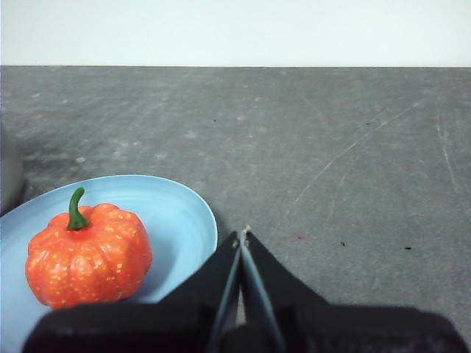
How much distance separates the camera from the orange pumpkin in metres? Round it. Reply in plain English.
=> From the viewpoint of this photo, the orange pumpkin is 0.21 metres away.
